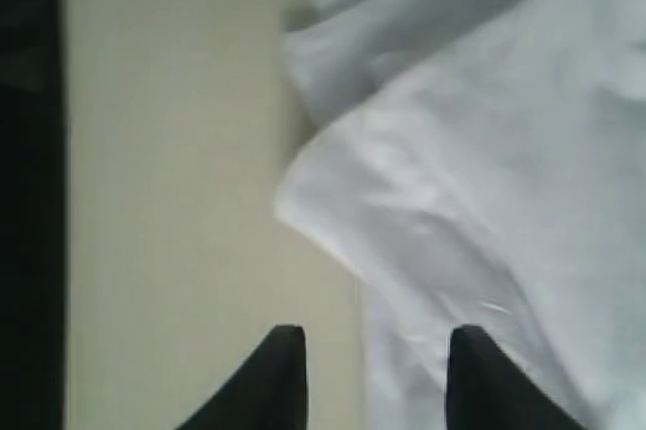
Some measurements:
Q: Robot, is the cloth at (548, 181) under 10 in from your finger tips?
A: Yes.
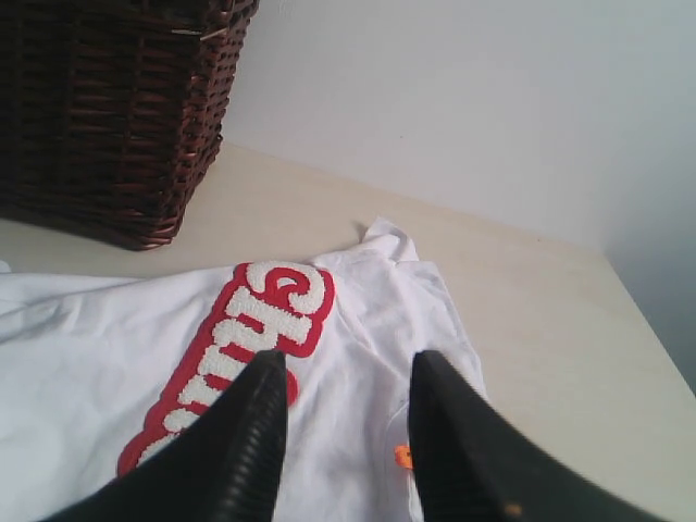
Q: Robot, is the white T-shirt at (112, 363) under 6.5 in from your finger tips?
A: No.
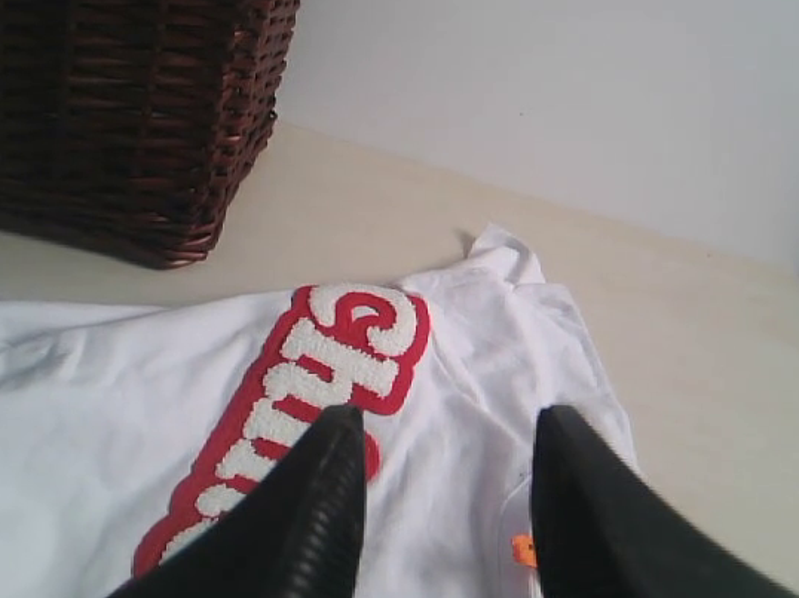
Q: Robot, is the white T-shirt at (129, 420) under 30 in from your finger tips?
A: Yes.
